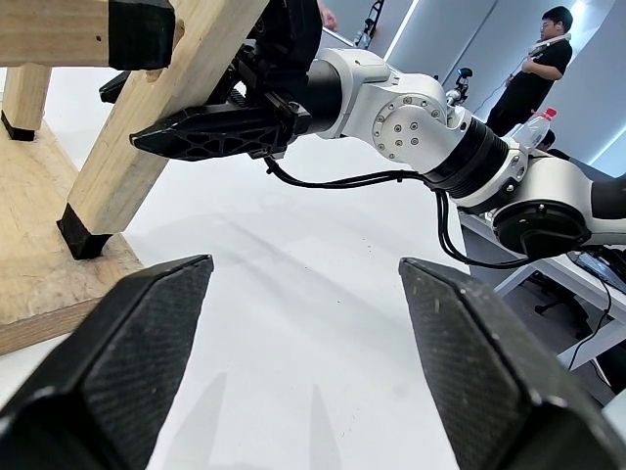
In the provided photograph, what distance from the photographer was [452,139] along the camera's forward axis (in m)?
0.234

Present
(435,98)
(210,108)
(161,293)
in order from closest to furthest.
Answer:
(161,293) < (210,108) < (435,98)

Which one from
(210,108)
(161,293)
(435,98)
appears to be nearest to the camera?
(161,293)

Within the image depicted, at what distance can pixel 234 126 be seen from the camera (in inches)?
6.36

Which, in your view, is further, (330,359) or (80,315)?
(330,359)

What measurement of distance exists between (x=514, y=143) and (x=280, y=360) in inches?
10.61

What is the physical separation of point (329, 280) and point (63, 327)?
0.692 feet

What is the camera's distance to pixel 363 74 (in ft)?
0.705

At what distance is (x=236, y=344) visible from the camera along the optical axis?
20.7cm

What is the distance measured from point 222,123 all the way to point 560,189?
268 mm

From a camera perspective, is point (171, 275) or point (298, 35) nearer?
point (171, 275)

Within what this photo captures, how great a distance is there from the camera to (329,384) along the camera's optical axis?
0.216m

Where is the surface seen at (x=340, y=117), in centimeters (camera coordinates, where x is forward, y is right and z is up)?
(22.9, 2.2, 10.2)

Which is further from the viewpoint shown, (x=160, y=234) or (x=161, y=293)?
(x=160, y=234)

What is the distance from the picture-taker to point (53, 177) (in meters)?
0.221

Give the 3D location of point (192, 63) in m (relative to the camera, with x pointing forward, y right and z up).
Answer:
(0.130, -0.053, 0.082)

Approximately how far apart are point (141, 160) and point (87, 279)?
0.079 meters

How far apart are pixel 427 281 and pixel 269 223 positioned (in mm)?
273

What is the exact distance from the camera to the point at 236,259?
0.269 meters

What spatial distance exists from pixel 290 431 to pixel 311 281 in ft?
0.455

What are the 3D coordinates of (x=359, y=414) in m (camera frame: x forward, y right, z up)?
(0.208, 0.033, -0.115)

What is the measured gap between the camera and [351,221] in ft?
1.413

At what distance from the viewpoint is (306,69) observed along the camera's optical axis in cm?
18.5
